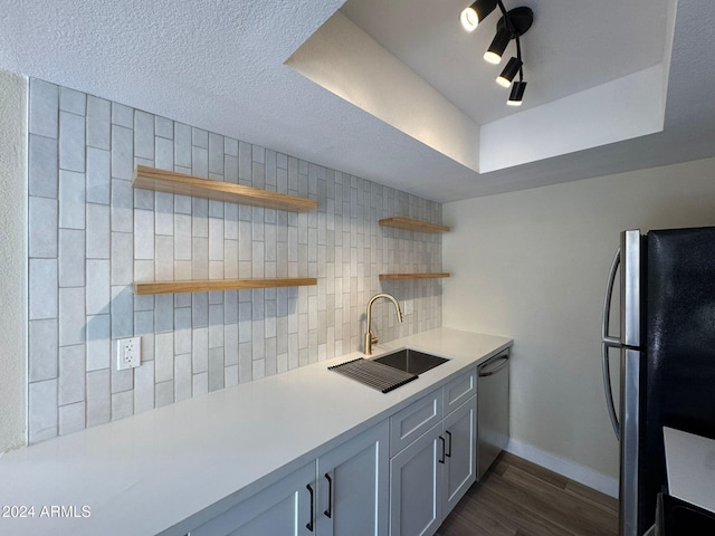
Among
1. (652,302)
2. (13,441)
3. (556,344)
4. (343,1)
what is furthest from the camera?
(556,344)

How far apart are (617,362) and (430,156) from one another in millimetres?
1775

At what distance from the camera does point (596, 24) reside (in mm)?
1076

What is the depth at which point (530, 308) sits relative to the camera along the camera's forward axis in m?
2.20

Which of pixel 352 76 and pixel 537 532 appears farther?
pixel 537 532

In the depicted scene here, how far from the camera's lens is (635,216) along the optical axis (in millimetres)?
1809

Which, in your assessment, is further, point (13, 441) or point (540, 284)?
point (540, 284)

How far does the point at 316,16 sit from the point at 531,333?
7.65 ft

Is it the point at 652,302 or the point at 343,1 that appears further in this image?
the point at 652,302

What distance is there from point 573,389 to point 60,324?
9.19 feet

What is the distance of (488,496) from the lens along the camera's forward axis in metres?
1.84

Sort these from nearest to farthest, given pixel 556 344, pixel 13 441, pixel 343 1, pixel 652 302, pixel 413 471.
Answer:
pixel 343 1, pixel 13 441, pixel 652 302, pixel 413 471, pixel 556 344

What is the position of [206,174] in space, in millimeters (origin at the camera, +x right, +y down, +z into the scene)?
(-674, -416, 1292)

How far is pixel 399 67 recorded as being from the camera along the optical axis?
131 cm

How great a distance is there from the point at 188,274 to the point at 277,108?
78 cm

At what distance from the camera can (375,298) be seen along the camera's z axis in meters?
1.91

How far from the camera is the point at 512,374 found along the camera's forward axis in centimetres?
229

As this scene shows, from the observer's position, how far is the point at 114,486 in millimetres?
757

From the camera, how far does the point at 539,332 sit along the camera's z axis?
216cm

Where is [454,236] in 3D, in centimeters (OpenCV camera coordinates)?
(88, -29, 265)

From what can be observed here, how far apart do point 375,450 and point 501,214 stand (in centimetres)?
199

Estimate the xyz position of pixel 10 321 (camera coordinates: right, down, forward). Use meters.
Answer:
(-1.09, 0.17, 0.91)

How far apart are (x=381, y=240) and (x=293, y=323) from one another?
0.91m
